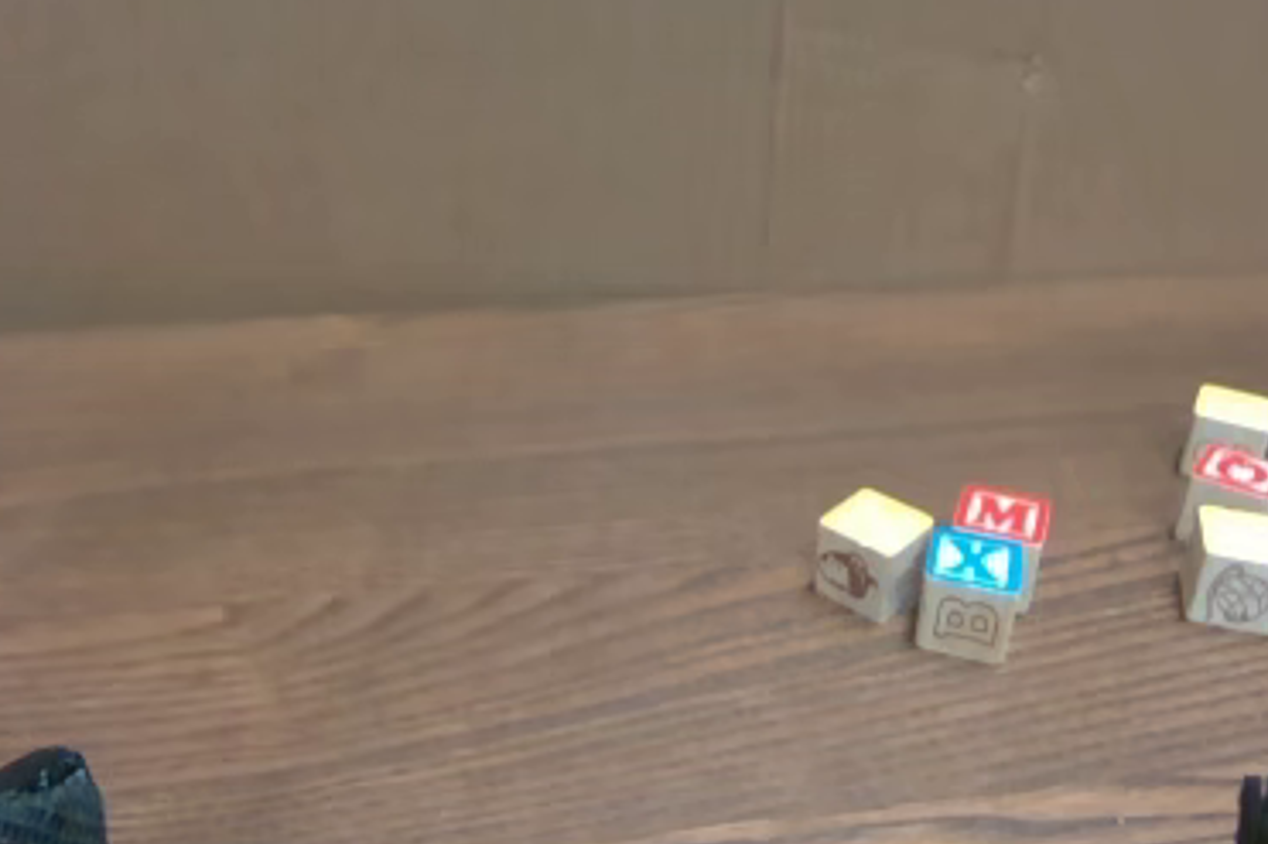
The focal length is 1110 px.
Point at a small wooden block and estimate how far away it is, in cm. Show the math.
Pixel: (1242, 558)
Opposite edges: (1227, 627), (1251, 514)
Size in the image = sqrt((1251 - 1227)^2 + (627 - 514)^2) = 116 px
Actual size ≈ 4.0 cm
Depth = focal length * actual size / size in the image = 1110 * 4.0 / 116 = 38.3 cm
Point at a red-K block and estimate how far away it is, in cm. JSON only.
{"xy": [996, 514], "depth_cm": 39.1}
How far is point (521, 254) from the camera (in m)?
0.621
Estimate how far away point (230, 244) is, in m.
0.598
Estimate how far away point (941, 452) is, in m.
0.486
